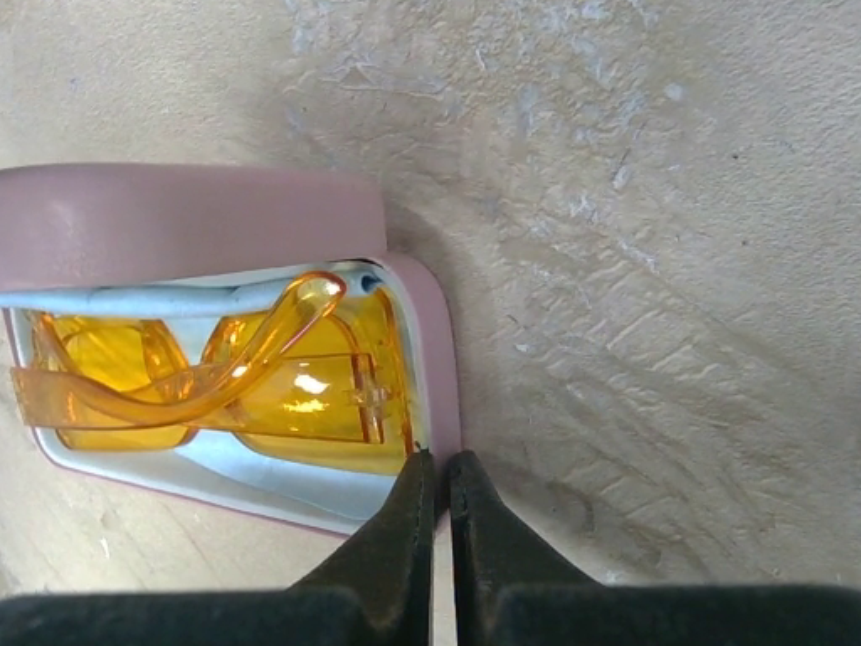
side-to-side offset of the open pink case at pixel 140,226 from fingertips

Left: 4.1 centimeters

How far is the open pink case at pixel 140,226 from where the picture was taken?

8.8 centimeters

